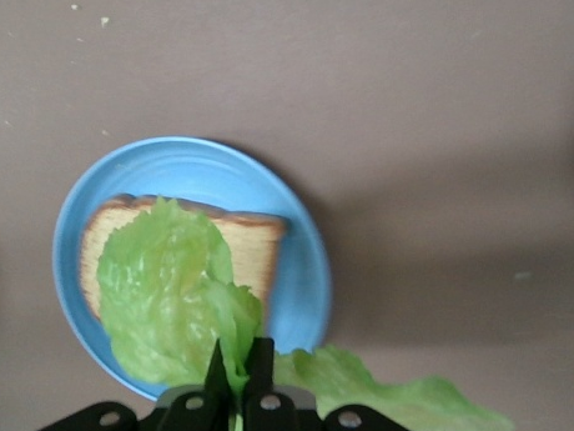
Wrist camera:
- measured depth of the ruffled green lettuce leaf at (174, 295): 16 cm
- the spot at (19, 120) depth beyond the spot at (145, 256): 20 cm
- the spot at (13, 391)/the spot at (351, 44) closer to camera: the spot at (351, 44)
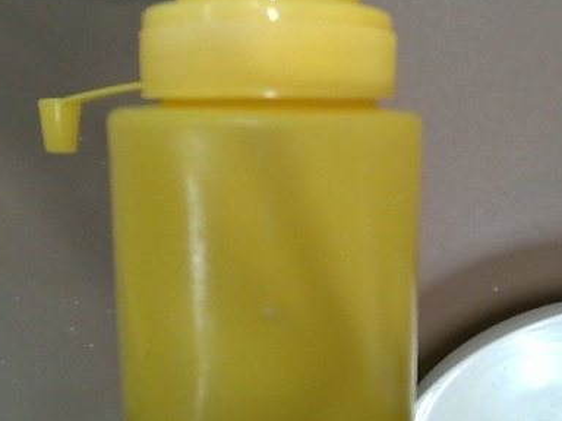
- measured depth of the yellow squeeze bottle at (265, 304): 8 cm
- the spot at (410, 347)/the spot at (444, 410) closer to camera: the spot at (410, 347)
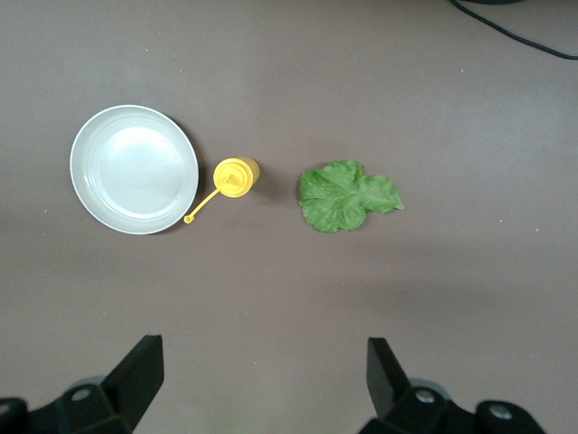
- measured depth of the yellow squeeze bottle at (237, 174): 41 cm
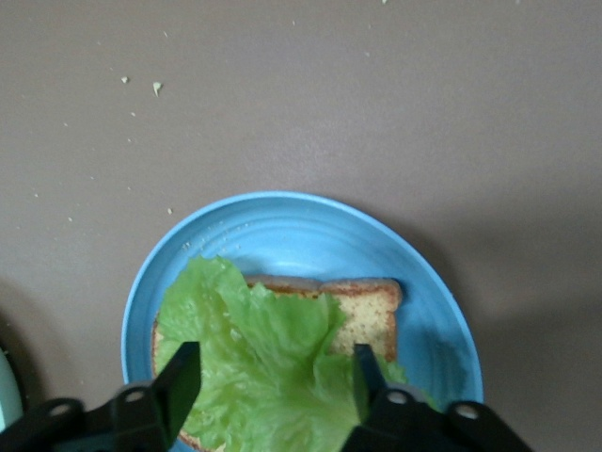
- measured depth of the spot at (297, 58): 20 cm
